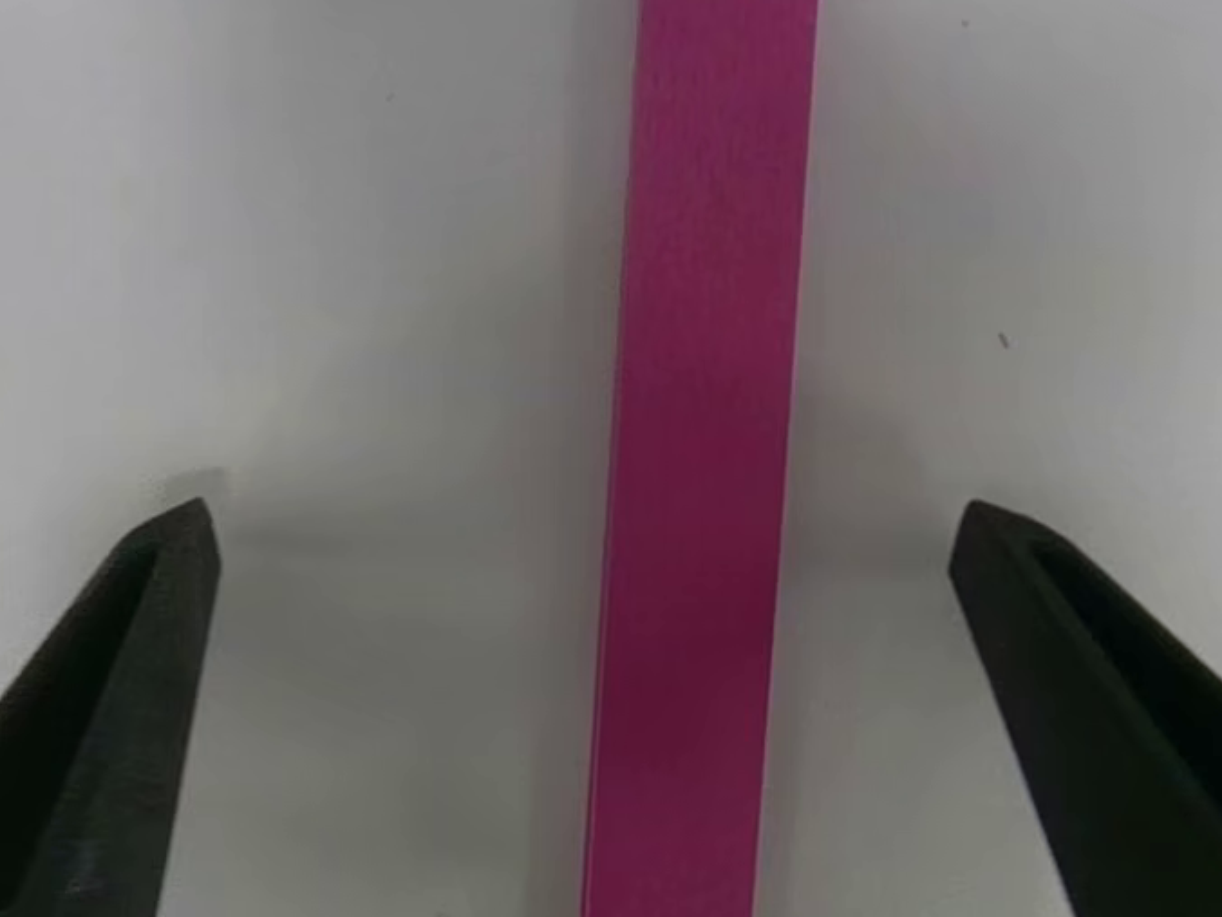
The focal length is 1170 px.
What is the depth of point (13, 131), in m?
0.131
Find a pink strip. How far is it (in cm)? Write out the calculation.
Location: (725, 24)
Edges: (610, 505), (782, 516)
Apparent size = sqrt((782 - 610)^2 + (516 - 505)^2) = 172 px
Real size: about 1.8 cm
Depth = focal length * real size / apparent size = 1170 * 1.8 / 172 = 12.2 cm
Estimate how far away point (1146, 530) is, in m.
0.131
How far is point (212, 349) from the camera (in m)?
0.132
